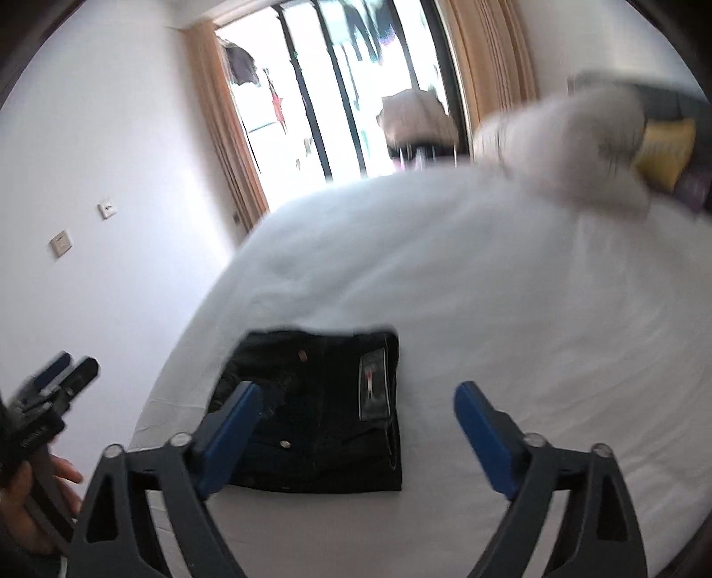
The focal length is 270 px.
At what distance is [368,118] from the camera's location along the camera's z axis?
205.9 centimetres

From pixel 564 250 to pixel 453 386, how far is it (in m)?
0.472

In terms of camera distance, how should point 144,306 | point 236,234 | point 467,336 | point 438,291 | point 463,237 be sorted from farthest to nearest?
point 236,234, point 144,306, point 463,237, point 438,291, point 467,336

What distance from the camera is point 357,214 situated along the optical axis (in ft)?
2.936

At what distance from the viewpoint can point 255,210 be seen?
2.270 m

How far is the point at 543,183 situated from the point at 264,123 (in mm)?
2466

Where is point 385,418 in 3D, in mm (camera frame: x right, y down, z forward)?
(29, 115, 265)

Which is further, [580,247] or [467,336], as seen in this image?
[580,247]

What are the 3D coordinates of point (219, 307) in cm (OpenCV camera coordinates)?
(-33.0, 0.0, 59.6)

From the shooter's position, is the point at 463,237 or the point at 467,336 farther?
the point at 463,237

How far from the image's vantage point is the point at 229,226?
2.078 metres

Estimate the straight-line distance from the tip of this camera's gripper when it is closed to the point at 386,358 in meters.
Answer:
0.195

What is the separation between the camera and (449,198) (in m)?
0.875

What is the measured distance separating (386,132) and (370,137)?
474mm

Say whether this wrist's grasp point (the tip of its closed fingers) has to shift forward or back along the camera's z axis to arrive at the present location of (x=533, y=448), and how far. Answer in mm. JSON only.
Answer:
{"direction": "back", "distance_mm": 65}

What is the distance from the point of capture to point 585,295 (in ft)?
1.262

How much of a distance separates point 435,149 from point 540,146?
1432 mm

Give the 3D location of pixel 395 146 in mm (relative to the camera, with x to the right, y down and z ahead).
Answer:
(288, -1218, 1805)

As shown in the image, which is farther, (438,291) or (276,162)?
(276,162)

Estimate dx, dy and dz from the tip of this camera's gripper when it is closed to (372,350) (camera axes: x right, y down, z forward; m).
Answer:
(0.018, 0.016, 0.205)

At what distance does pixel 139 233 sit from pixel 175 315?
54.6cm

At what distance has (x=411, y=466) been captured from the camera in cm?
25.9

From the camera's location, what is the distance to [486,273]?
0.496 meters

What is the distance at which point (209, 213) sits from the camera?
178.7 cm

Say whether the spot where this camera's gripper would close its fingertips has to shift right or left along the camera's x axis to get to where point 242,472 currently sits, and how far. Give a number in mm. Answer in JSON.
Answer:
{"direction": "left", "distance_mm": 138}

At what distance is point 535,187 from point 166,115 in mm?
2145

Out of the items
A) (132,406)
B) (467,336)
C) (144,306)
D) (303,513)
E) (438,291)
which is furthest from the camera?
(144,306)
